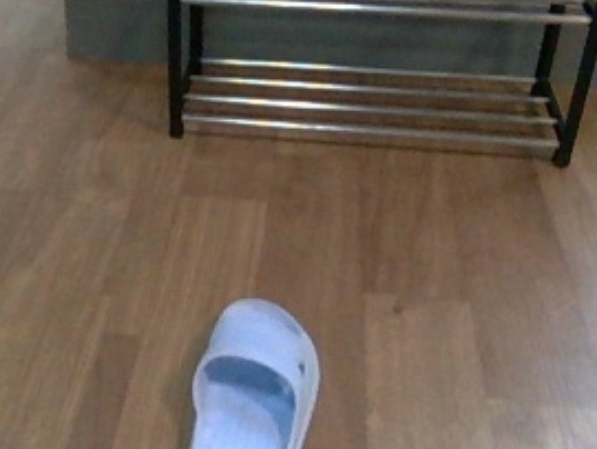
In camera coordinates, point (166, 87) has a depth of 124.5 centimetres.
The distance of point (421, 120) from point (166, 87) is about 35.6 centimetres.
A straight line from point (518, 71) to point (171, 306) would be 71.9 centimetres long.
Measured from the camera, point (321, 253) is 94.9 centimetres away.
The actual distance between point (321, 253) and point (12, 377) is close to 34.8 centimetres.
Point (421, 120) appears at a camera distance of 121.0 centimetres.
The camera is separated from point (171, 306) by 86.3 centimetres.
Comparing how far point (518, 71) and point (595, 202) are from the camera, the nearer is point (595, 202).
